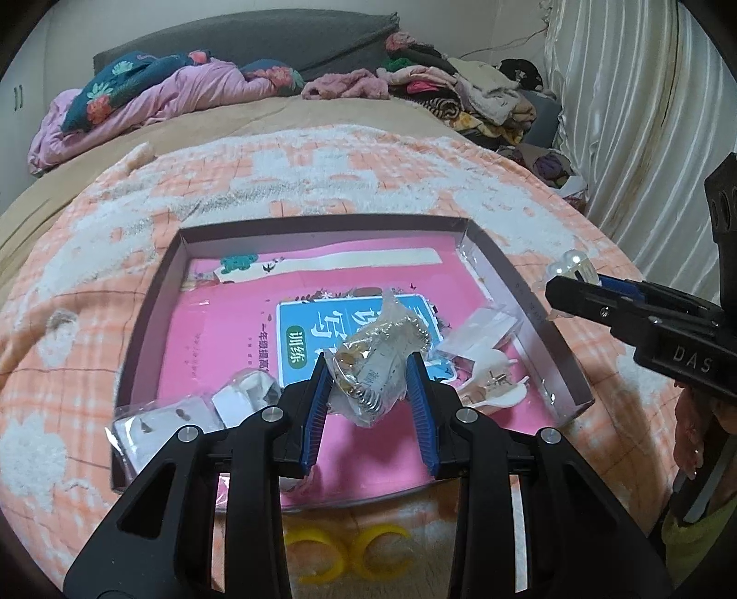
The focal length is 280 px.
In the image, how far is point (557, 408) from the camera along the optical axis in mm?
174

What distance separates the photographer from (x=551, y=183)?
1165mm

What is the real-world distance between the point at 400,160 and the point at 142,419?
1.799 feet

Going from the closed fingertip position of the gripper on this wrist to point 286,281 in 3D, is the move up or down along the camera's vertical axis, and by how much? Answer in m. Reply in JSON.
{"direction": "up", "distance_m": 0.045}

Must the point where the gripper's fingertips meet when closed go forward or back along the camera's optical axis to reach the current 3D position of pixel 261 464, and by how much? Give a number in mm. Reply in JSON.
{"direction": "back", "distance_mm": 73}

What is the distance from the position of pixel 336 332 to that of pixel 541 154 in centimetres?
162.3

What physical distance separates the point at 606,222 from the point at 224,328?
170.6cm

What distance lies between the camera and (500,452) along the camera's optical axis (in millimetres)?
60

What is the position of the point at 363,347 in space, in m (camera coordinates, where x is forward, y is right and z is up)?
(0.124, -0.002, -0.024)

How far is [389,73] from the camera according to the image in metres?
1.36

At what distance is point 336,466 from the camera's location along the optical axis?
140mm

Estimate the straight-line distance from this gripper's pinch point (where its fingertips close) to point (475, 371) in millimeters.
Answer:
72

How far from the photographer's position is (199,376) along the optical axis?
0.16 meters

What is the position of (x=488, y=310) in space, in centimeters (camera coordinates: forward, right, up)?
(22.9, 10.4, -1.5)

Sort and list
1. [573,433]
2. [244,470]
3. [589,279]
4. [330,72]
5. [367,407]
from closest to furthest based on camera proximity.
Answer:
[244,470] < [367,407] < [589,279] < [573,433] < [330,72]

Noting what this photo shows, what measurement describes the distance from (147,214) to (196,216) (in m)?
0.09

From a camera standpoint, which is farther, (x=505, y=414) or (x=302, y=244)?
(x=302, y=244)

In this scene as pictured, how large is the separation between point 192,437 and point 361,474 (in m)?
0.11

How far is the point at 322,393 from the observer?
96 mm

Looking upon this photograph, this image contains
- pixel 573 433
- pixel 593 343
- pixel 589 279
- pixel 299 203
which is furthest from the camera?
pixel 299 203

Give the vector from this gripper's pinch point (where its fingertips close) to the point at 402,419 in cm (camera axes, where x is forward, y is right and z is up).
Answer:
(3.6, 2.2, -4.5)

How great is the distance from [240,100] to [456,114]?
1117 mm

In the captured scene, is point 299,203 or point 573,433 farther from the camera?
point 299,203

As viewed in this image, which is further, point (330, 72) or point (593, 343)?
point (330, 72)

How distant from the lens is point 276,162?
0.44m

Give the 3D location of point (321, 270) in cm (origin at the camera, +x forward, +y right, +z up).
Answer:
(25.4, -4.2, 2.1)

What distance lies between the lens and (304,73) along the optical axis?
136.1cm
